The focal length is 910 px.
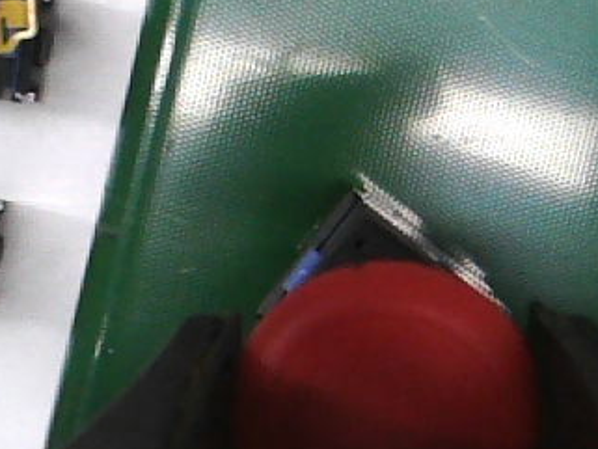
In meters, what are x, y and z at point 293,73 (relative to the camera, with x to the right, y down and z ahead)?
(-0.001, -0.029, 0.176)

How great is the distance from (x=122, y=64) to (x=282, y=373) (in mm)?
154

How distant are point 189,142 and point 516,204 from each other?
6.5cm

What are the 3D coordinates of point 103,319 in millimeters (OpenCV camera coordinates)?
(-38, 18, 185)

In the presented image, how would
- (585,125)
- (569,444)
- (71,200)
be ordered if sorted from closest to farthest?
(569,444) → (585,125) → (71,200)

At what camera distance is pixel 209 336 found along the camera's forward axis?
11.7 cm

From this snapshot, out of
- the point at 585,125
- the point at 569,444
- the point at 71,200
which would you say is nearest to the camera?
the point at 569,444

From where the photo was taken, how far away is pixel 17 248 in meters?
0.255

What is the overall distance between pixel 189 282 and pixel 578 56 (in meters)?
0.088

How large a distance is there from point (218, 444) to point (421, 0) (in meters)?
0.100

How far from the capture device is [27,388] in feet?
0.850

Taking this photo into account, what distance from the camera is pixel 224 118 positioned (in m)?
0.178

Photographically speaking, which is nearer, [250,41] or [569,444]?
[569,444]

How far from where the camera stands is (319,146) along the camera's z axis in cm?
17.8

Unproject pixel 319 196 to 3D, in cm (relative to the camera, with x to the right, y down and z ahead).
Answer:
(0.4, -0.5, 17.9)

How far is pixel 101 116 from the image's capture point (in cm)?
24.9

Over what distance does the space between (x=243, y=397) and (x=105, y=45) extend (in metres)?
0.154

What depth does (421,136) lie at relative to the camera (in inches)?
6.93

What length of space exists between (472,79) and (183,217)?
6.2cm

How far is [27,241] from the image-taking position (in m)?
0.255

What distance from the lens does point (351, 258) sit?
15.6 cm

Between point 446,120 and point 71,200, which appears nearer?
point 446,120
